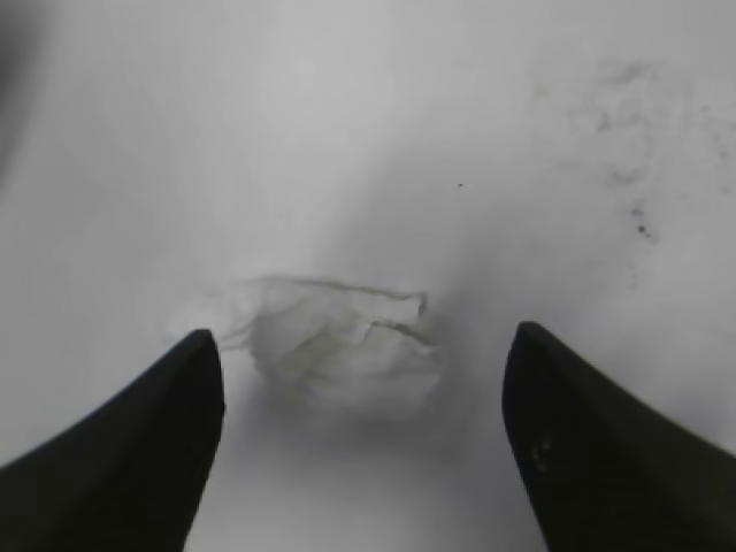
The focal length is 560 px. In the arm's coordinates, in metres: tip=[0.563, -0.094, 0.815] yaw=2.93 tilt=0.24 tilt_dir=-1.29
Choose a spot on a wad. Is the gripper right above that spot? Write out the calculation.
Wad: pixel (334, 350)
Where the gripper would land: (374, 329)
Error right in the picture ~ -0.012 m
Error up in the picture ~ -0.007 m
Picture right, in the arm's axes = (cos(yaw), sin(yaw)) = (cos(2.93), sin(2.93)) = (-0.978, 0.210)
Picture up, in the arm's axes = (-sin(yaw), cos(yaw)) = (-0.210, -0.978)
Move = error right * picture right + error up * picture up = -0.012 * (-0.978, 0.210) + (-0.007) * (-0.210, -0.978) = (0.013, 0.004) m
New position = tip + move = (0.563, -0.094) + (0.013, 0.004) = (0.576, -0.090) m
Distance to move = sqrt(0.013**2 + 0.004**2) = 0.014 m
Lined up (within 0.02 m)? 0.014 < 0.02, so yes
